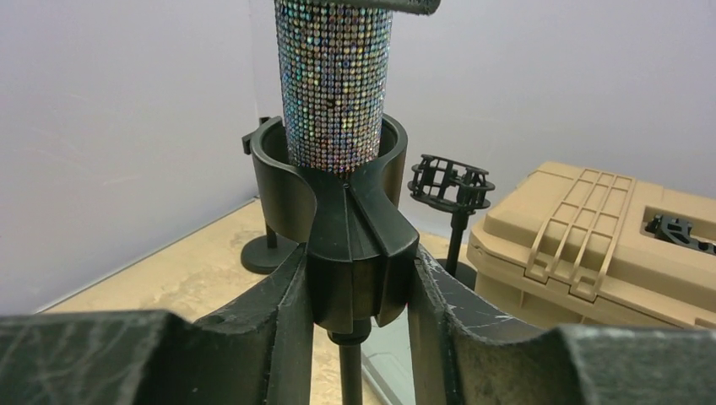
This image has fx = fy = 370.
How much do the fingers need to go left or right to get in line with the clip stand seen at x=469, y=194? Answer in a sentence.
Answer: It comes to 127 mm to the right.
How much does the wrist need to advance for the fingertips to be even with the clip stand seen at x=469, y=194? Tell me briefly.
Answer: 230 mm in the pointing direction.
